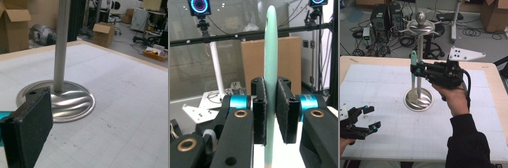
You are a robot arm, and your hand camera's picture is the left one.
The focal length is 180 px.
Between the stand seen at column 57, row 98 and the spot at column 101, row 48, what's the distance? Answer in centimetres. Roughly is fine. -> 46cm
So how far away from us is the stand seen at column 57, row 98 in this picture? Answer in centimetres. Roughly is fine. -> 33cm
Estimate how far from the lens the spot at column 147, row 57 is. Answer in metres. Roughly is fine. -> 2.96m
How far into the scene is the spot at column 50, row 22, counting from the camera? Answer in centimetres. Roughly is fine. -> 301cm
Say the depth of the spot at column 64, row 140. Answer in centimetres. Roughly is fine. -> 25cm
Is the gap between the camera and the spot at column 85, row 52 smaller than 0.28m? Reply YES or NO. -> NO
